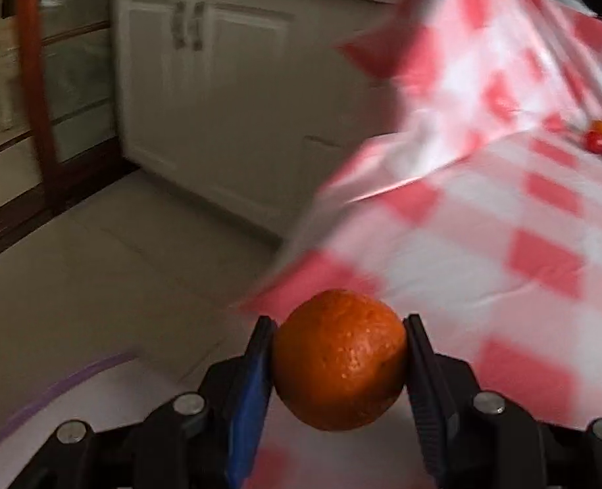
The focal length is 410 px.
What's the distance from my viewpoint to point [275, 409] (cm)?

The depth is 17.0 centimetres.

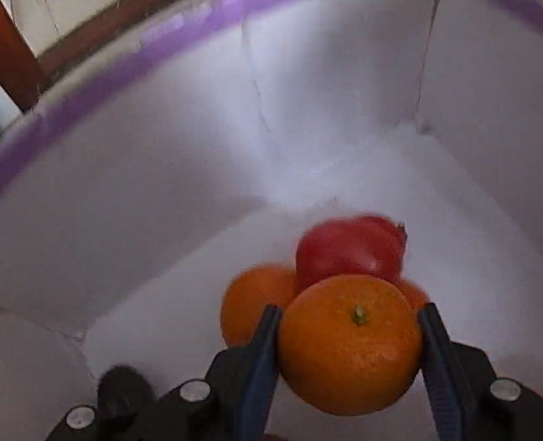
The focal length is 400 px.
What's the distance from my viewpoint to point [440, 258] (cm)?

The depth is 18.1 centimetres.

